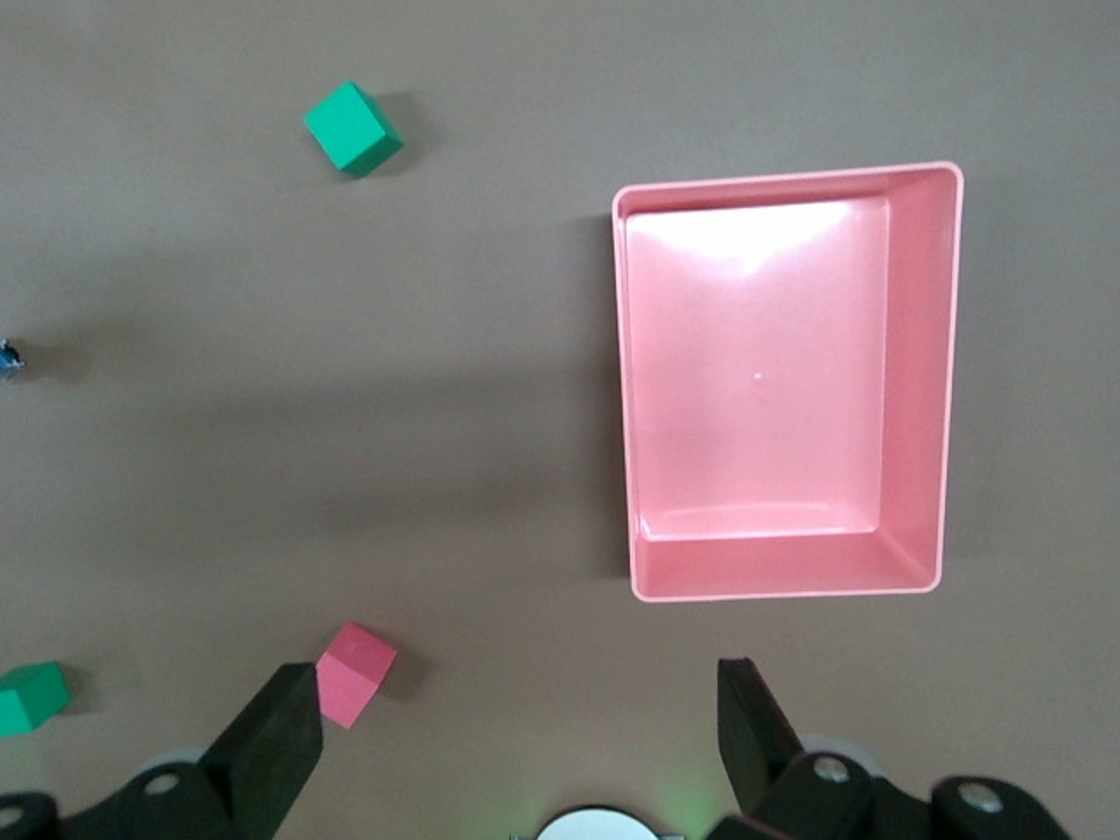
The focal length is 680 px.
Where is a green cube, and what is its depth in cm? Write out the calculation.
Position in the image: (347, 123)
Endpoints: (324, 151), (381, 110)
Size in the image = sqrt((381 - 324)^2 + (151 - 110)^2) = 70 px
Actual size: about 5.6 cm
Depth = focal length * actual size / size in the image = 680 * 5.6 / 70 = 54.4 cm
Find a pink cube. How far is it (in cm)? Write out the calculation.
Position in the image: (356, 664)
Endpoints: (323, 657), (375, 692)
Size in the image = sqrt((375 - 323)^2 + (692 - 657)^2) = 63 px
Actual size: about 5.9 cm
Depth = focal length * actual size / size in the image = 680 * 5.9 / 63 = 63.7 cm
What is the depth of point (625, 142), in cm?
56.5
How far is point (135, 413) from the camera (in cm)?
65.1
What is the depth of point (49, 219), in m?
0.61
